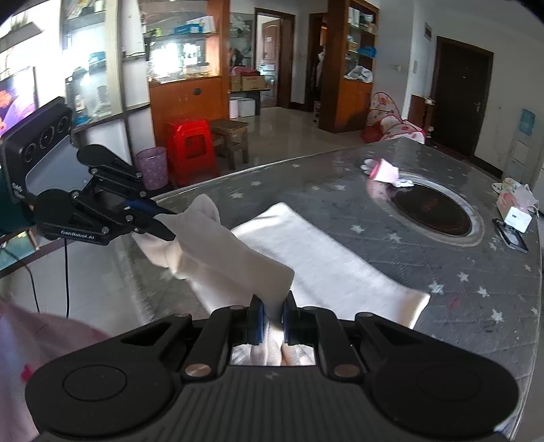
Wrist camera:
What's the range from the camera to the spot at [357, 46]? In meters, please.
2.755 m.
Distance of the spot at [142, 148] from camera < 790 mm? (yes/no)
No.
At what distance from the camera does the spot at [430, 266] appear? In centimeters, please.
34.7 cm.
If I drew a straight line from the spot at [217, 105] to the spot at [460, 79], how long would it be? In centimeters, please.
398.9 cm.
